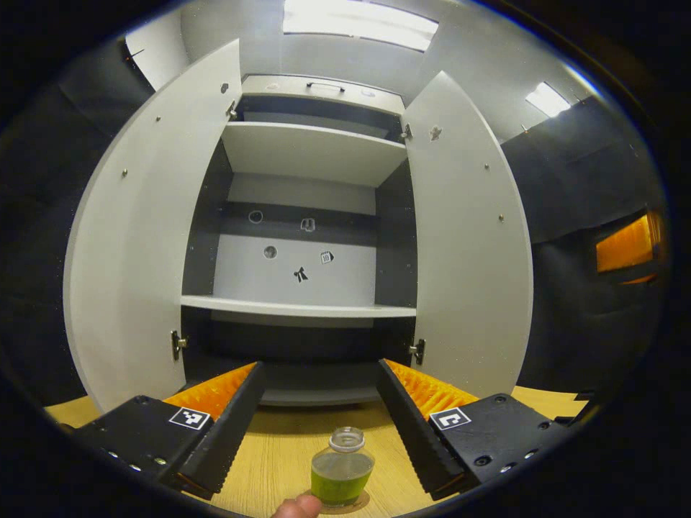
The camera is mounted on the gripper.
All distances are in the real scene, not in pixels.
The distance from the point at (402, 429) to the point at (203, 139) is 47.8 centimetres.
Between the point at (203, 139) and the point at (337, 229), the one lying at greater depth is the point at (337, 229).
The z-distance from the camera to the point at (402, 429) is 8.0 centimetres.
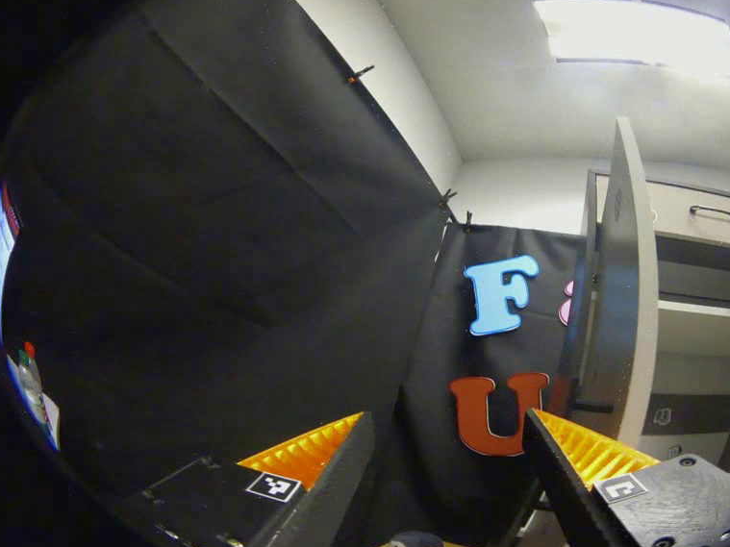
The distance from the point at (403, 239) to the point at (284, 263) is 49.7 centimetres.
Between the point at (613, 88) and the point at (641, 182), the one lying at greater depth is the point at (613, 88).
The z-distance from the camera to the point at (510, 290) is 95.6 centimetres.
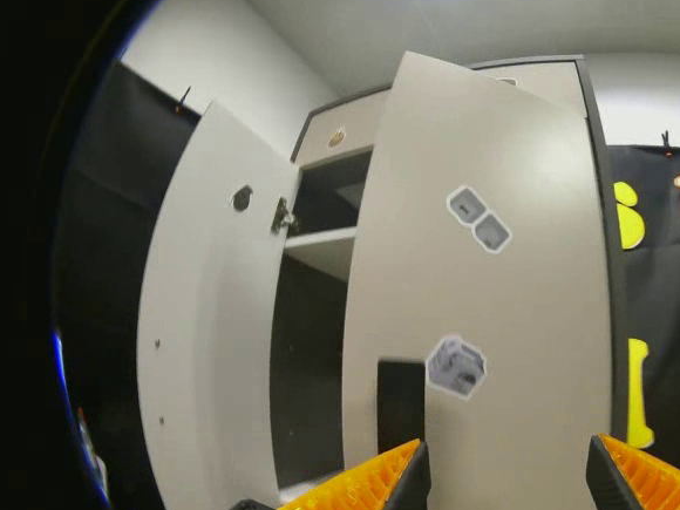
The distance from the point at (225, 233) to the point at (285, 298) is 18.0 centimetres.
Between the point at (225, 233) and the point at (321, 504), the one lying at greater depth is the point at (225, 233).
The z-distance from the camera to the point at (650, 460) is 6.6 centimetres.
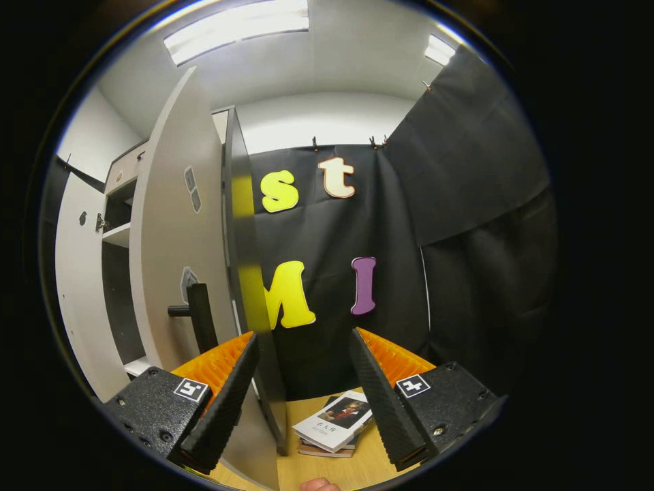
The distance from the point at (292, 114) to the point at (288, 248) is 107.3 centimetres.
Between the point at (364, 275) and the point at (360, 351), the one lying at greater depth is the point at (364, 275).
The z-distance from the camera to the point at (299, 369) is 74.0 centimetres.
